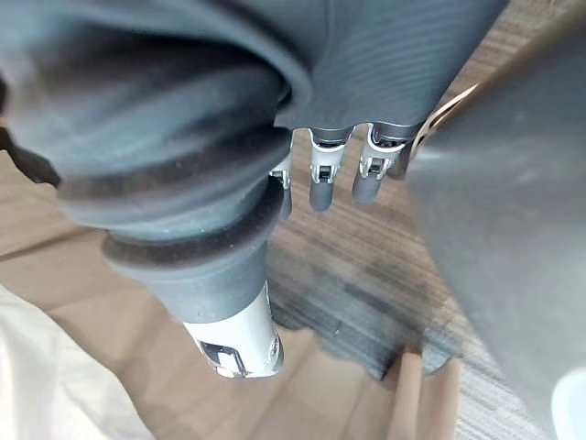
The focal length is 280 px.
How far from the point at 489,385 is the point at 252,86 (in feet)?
2.720

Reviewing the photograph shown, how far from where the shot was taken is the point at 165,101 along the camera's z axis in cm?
4.0

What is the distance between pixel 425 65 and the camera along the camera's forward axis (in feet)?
0.218

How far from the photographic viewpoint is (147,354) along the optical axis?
1.426 feet

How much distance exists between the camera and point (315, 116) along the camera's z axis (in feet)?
0.312

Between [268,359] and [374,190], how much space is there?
12.8cm

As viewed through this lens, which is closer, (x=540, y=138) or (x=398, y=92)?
(x=540, y=138)

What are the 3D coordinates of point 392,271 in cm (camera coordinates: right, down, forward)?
(24.4, 9.4, 63.2)

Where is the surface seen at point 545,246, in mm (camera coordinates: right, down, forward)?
(60, 3, 63)

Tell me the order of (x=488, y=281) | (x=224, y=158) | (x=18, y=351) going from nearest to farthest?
(x=224, y=158) < (x=488, y=281) < (x=18, y=351)

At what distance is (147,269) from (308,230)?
2.090ft

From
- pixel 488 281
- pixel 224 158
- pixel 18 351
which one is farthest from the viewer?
pixel 18 351

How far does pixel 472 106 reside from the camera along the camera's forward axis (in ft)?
0.256

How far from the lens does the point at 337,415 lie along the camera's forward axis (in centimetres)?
44.0

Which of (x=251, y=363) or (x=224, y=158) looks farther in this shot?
(x=251, y=363)

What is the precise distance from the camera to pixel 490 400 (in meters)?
0.629

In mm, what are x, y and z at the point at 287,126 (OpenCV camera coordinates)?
(0, -30, 79)

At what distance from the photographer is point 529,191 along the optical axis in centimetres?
6.5

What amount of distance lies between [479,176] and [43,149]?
0.097 m

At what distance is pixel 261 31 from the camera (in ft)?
0.139

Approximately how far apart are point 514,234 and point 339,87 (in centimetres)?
6.1

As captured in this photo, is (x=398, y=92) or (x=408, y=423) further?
(x=408, y=423)

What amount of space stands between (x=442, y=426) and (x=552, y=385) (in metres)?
0.522
